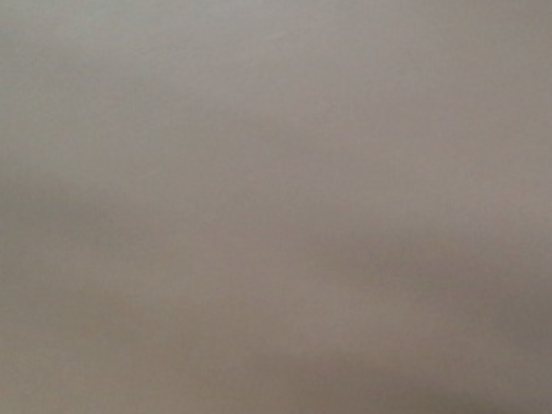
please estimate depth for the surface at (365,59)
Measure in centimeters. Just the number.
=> 36
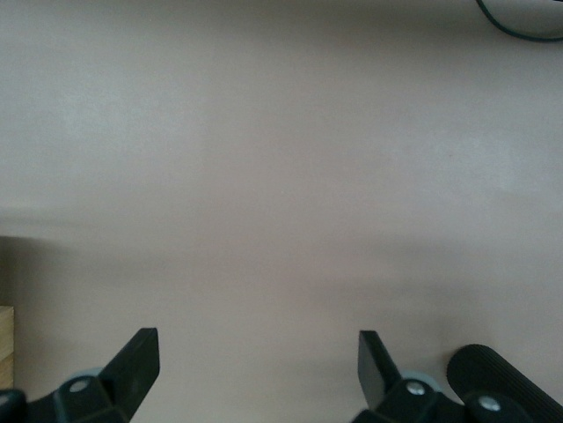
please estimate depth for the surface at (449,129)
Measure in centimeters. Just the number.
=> 52
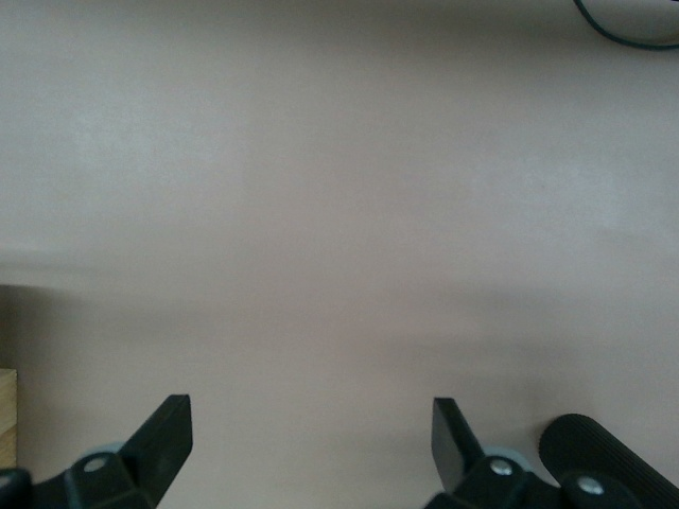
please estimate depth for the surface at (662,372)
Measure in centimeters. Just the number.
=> 56
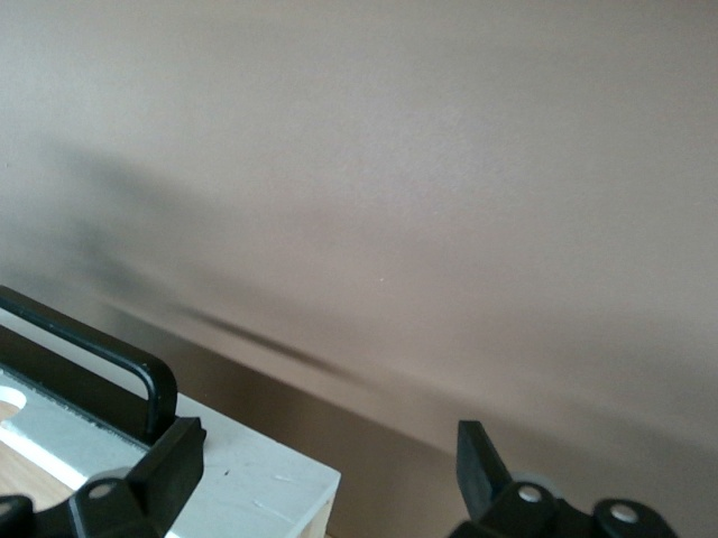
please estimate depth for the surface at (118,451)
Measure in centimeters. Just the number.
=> 20
